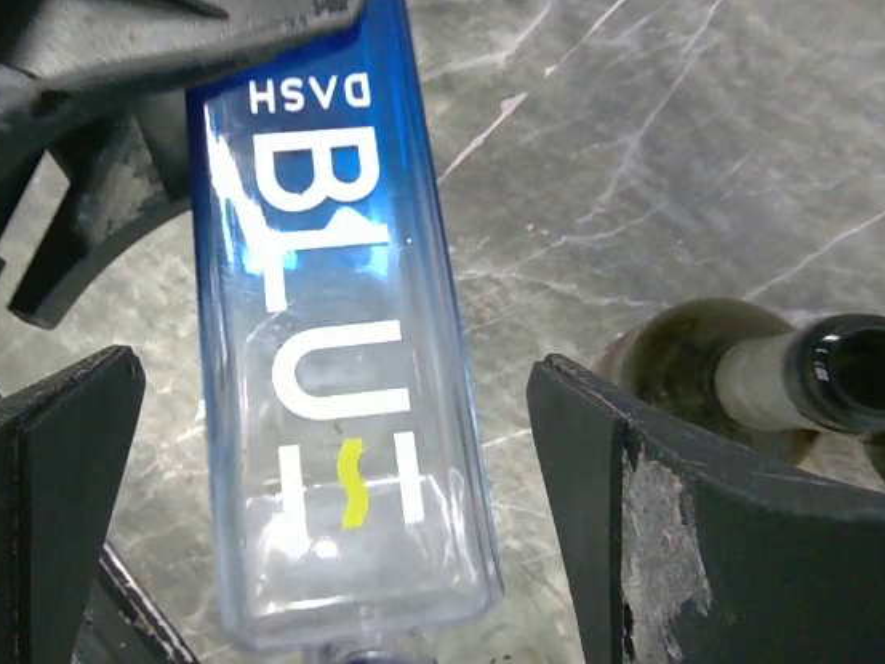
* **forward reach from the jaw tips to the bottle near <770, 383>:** 2 centimetres
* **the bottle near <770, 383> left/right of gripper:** right
